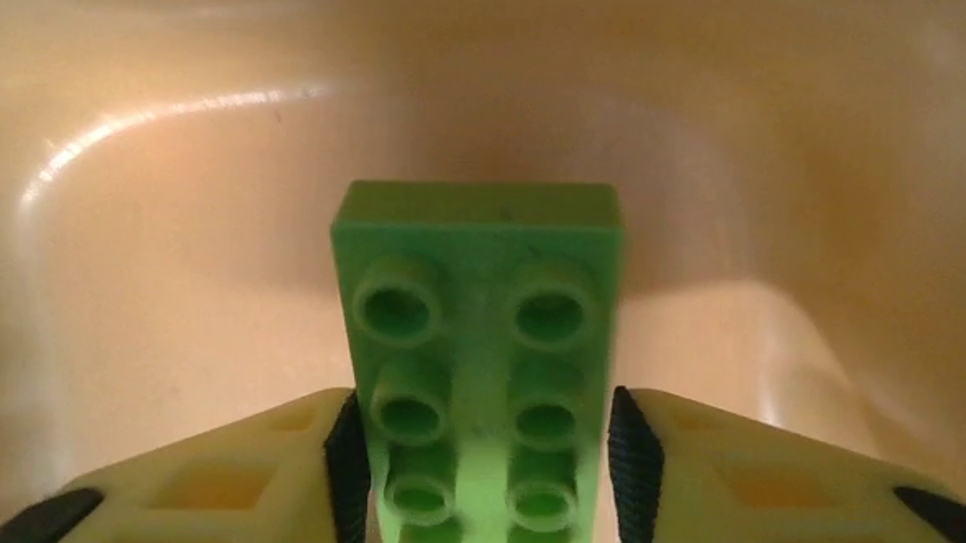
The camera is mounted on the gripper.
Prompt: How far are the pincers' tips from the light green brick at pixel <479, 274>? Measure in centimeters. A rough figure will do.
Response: about 3 centimeters

